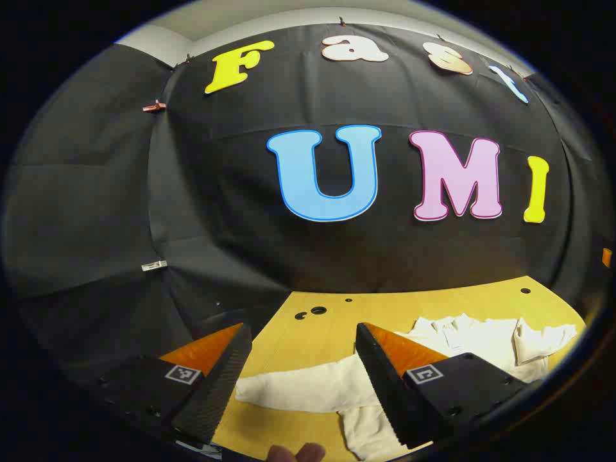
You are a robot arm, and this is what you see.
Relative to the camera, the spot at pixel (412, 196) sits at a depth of 559 mm.
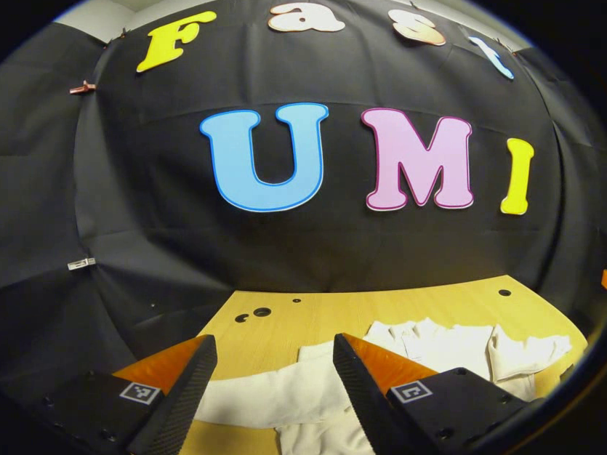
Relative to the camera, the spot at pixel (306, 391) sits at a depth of 336 mm.
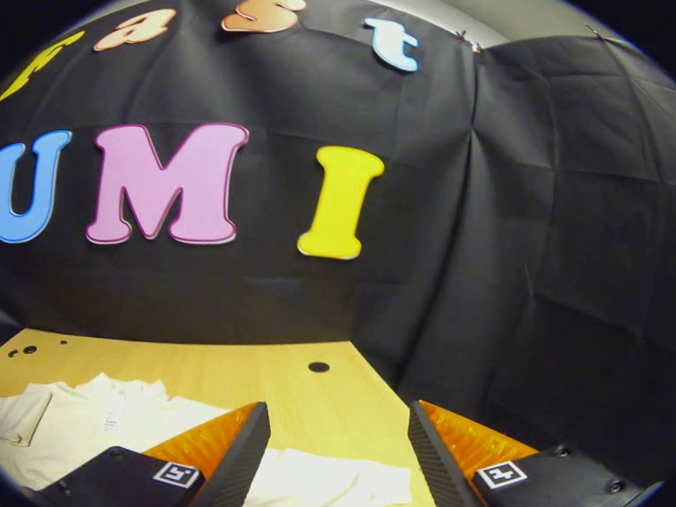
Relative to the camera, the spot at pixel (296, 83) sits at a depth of 580 mm.
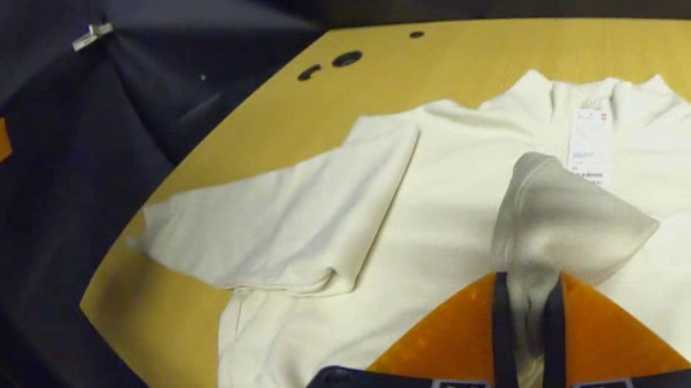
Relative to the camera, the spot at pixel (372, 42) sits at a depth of 631 mm.
